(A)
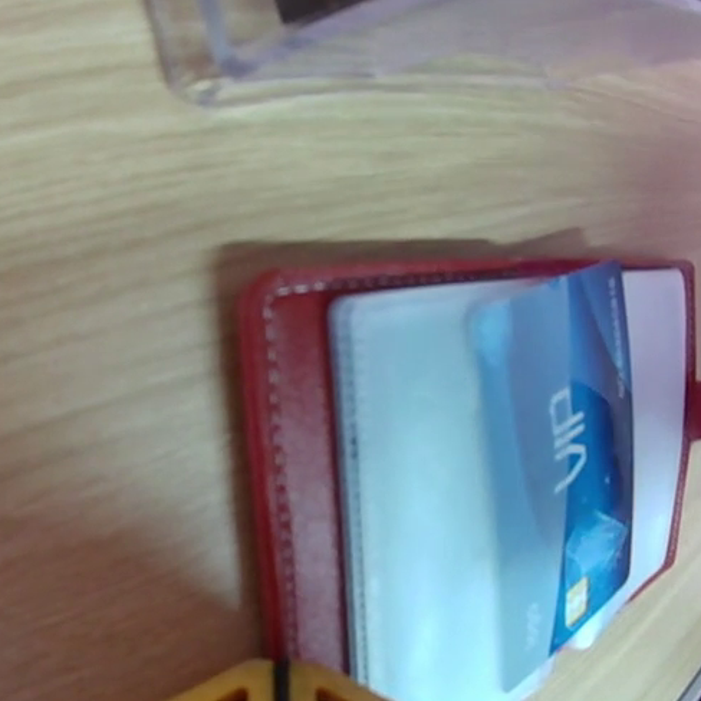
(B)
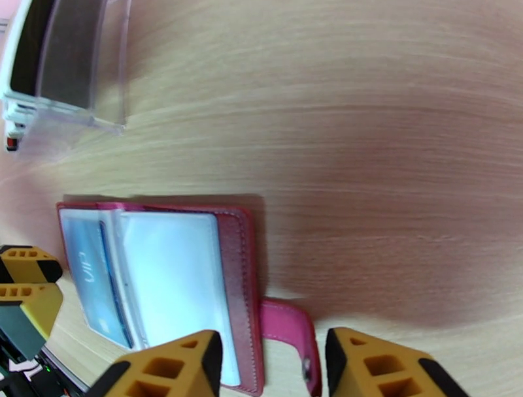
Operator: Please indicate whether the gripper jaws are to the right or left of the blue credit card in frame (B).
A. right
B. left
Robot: A. right
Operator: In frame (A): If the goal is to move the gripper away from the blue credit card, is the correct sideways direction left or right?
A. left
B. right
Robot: A. left
